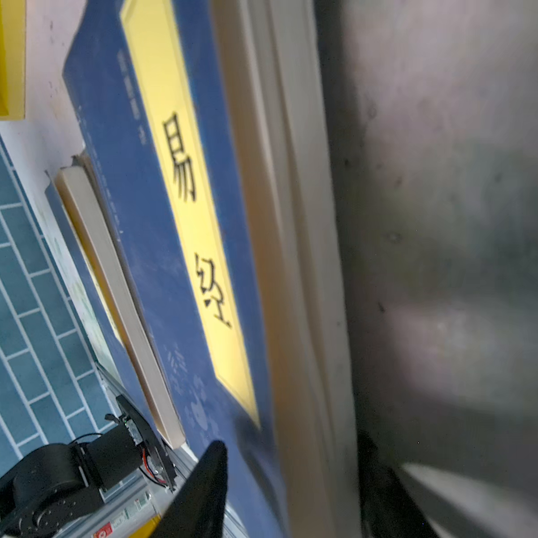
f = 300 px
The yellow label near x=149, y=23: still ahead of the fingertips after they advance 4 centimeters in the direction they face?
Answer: No
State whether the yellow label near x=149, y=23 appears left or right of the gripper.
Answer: left
